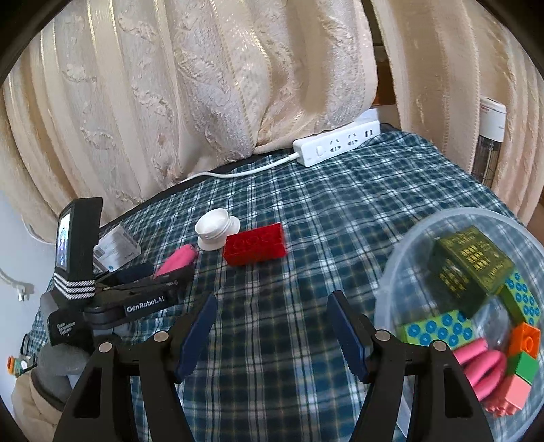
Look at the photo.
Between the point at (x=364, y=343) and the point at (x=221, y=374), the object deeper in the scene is the point at (x=221, y=374).
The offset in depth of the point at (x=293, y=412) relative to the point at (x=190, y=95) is -14.9 cm.
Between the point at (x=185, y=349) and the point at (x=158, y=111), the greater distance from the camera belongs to the point at (x=158, y=111).
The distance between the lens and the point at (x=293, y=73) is 31.5 cm.
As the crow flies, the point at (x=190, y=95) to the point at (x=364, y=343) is 37.5 cm.
